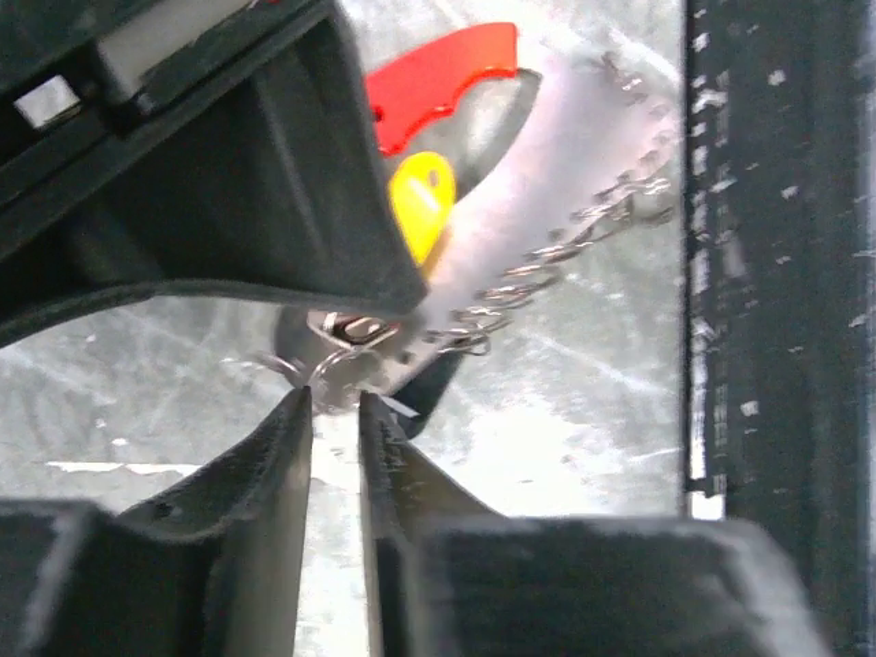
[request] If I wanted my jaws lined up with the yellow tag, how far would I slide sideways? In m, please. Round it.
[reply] Right by 0.02m
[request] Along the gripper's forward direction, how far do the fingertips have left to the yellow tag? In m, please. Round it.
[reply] 0.05m
